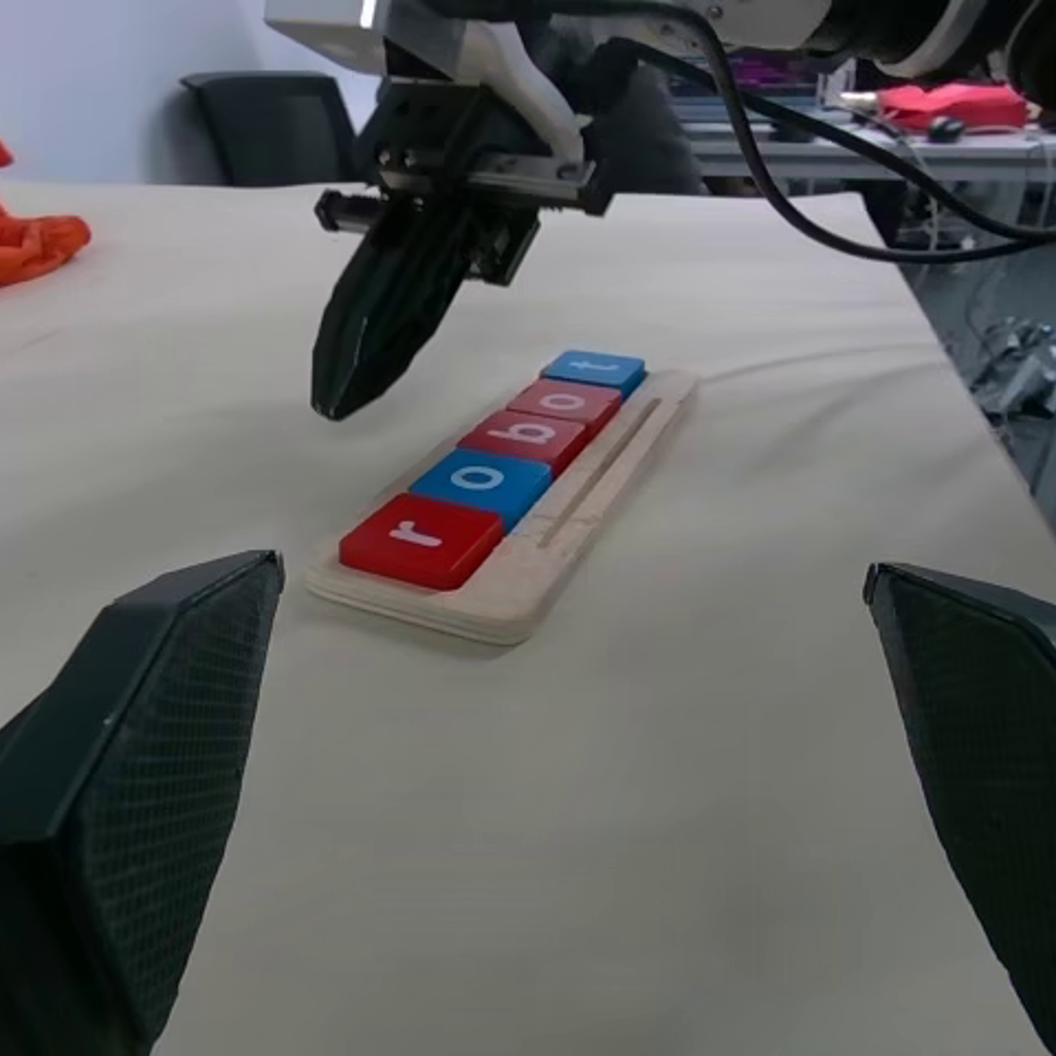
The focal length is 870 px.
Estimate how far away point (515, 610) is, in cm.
18.2
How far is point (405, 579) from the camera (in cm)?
19.1
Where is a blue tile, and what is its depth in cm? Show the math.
Position in the image: (595, 368)
Endpoints: (556, 359), (642, 380)
Size in the image = sqrt((642 - 556)^2 + (380 - 359)^2) = 89 px
True size: about 2.9 cm
Distance = focal length * true size / size in the image = 870 * 2.9 / 89 = 28.3 cm
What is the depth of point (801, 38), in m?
0.262
